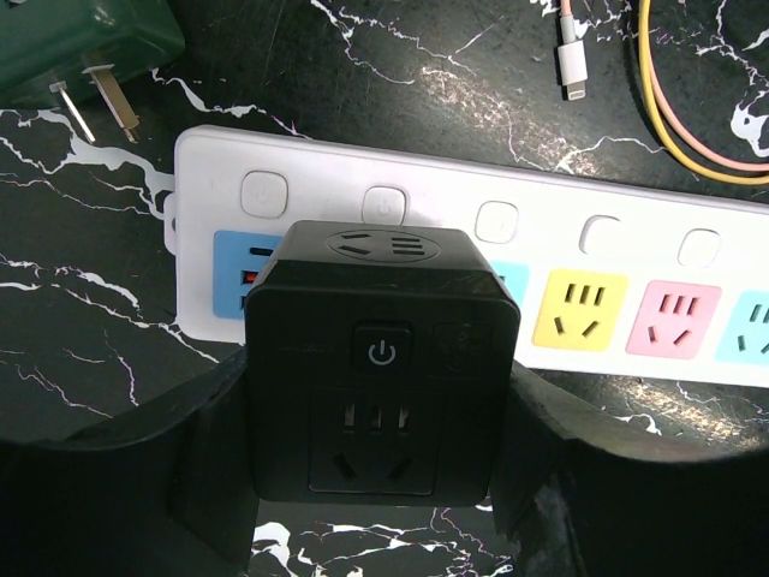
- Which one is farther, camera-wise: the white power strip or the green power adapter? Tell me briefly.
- The white power strip.
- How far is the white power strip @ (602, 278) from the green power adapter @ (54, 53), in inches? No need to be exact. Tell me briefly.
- That's roughly 8 inches.
